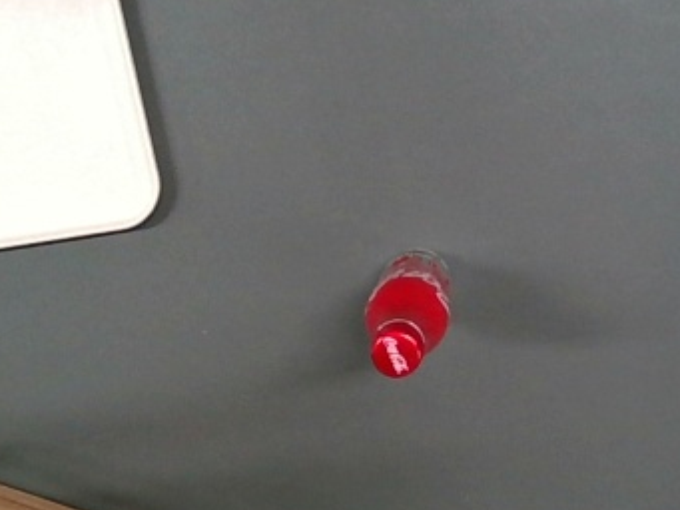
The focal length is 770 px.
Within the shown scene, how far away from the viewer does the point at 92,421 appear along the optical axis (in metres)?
0.650

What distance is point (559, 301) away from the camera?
582mm

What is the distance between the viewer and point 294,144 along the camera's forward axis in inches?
23.27

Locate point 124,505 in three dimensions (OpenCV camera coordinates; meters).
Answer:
(-0.176, 0.208, 0.659)

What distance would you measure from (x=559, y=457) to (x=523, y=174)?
231 millimetres

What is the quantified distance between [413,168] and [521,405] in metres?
0.207

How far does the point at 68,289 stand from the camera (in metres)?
0.634

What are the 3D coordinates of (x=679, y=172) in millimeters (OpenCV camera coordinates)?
(255, -63, 553)

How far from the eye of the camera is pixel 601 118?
21.88 inches

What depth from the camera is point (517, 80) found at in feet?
1.839

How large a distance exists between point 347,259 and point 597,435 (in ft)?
0.804

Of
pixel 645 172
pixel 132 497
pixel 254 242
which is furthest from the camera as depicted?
pixel 132 497

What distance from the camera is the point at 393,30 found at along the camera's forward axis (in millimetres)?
568

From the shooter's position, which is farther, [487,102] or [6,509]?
[6,509]

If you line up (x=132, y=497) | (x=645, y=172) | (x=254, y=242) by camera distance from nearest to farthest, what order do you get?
(x=645, y=172), (x=254, y=242), (x=132, y=497)

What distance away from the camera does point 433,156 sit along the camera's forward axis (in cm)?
57.8

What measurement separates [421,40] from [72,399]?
15.58 inches

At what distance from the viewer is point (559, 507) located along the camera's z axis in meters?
0.609

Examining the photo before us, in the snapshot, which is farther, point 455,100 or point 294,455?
point 294,455

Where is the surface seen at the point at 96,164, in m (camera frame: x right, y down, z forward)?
(-0.181, -0.068, 0.615)

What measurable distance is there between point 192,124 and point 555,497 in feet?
1.350

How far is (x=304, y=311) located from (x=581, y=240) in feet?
0.729

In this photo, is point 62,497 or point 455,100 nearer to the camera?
point 455,100
